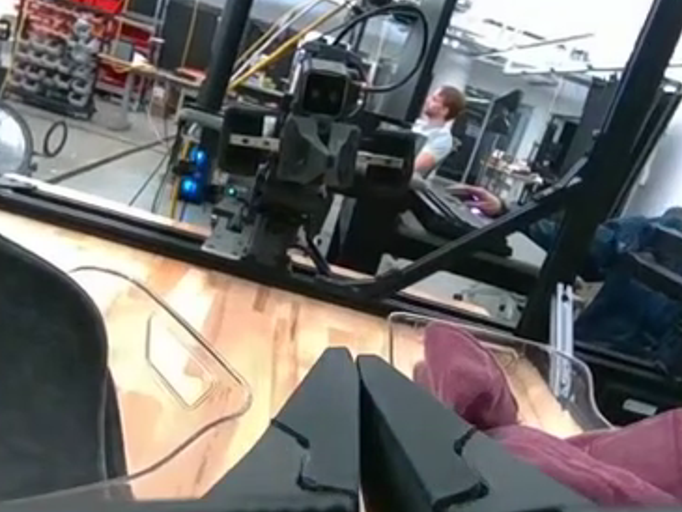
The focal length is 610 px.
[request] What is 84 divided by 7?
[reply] It's 12.
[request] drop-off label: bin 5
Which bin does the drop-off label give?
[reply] The drop-off label gives bin 5.
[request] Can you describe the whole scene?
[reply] A gripper points over a wooden tabletop that holds clear plastic containers, a dark red cloth-like item and a large black object. Behind it is a black frame with robot equipment mounted on it. Further back is a workshop-like room with a person seated and shelves of bins.
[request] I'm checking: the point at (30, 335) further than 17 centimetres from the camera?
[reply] yep
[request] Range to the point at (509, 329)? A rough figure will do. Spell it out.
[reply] sixty-eight centimetres
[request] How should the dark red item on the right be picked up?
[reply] It looks like soft fabric, so pinch a raised fold gently between the gripper's fingers and lift slowly.
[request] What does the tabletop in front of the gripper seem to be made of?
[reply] The tabletop seems to be made of light-coloured wood.
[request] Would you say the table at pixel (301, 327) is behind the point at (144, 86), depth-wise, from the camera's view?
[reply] nope
